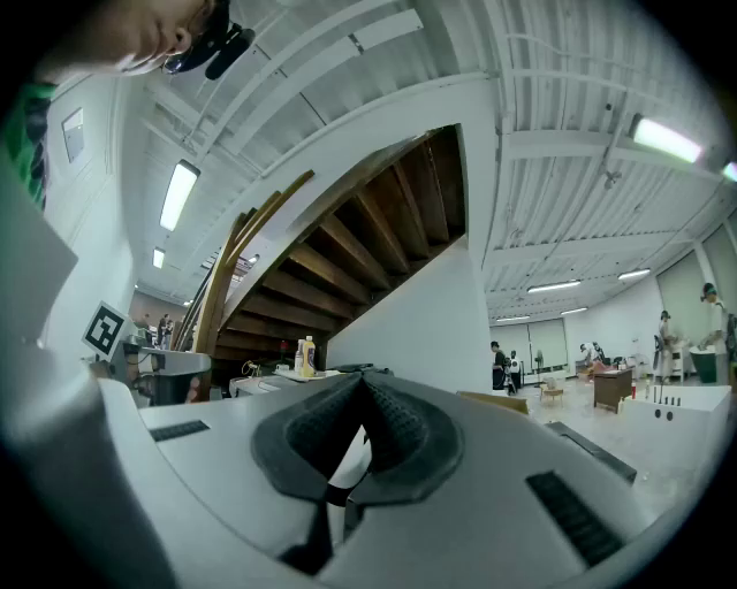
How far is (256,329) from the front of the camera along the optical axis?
1454mm

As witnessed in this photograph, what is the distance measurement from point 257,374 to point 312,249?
1.256m

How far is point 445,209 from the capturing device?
5.186 feet

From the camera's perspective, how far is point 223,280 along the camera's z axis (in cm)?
125.2

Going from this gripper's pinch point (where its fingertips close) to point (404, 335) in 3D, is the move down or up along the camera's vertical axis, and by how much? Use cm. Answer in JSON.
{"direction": "down", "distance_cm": 41.7}

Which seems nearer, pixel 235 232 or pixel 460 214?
pixel 235 232

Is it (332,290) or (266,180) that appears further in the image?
(332,290)

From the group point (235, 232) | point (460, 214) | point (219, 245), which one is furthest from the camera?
point (219, 245)

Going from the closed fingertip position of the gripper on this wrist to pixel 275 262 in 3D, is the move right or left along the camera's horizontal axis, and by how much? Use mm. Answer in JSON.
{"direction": "left", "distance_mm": 556}

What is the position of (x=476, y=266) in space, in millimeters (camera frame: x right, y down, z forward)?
(1350, -303, 1927)

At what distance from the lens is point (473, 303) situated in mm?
1614

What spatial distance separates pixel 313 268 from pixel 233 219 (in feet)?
4.480

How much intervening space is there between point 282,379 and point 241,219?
155.4 cm

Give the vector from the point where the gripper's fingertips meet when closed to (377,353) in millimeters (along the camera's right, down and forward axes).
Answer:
(126, 637, 1738)

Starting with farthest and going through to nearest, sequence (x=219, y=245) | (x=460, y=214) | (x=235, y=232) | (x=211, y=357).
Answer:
(x=219, y=245) → (x=460, y=214) → (x=235, y=232) → (x=211, y=357)

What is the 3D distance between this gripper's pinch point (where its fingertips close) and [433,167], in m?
1.367

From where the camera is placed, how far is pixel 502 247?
2150 millimetres

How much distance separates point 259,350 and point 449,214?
245.0cm

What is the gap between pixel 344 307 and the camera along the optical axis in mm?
1919

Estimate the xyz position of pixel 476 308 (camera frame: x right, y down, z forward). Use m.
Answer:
(1.110, 0.182, 1.588)

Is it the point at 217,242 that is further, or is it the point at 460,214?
the point at 217,242

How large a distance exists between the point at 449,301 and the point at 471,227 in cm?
78.8

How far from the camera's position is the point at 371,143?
88.0cm

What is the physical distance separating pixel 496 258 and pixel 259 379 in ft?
9.833

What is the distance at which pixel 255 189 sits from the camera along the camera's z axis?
1200 millimetres

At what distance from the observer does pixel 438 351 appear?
160.0cm

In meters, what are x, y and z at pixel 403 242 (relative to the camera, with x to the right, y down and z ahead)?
(0.358, -0.468, 1.617)
